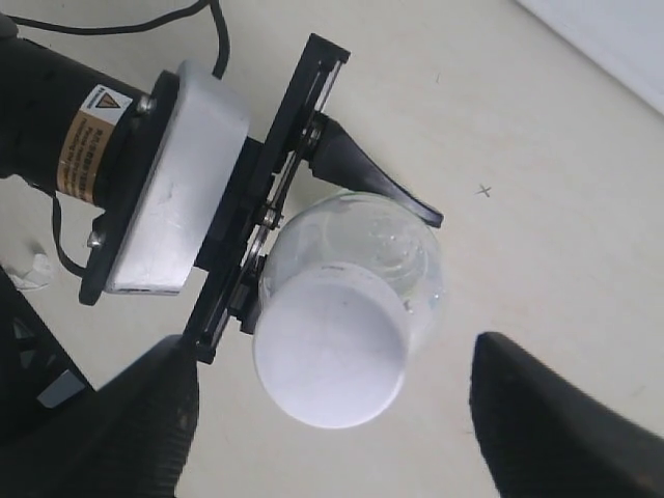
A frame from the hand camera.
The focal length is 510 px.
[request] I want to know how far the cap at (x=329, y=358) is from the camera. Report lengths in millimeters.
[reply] 127
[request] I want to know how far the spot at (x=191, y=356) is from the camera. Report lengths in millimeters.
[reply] 115
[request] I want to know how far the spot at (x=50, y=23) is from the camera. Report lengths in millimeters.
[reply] 429
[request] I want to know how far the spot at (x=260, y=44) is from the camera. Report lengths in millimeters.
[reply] 381
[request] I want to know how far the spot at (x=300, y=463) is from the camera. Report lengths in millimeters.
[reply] 365
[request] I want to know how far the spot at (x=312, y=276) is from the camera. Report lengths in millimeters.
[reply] 131
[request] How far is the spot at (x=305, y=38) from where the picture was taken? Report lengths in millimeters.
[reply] 373
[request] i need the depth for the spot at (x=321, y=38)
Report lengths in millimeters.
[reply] 226
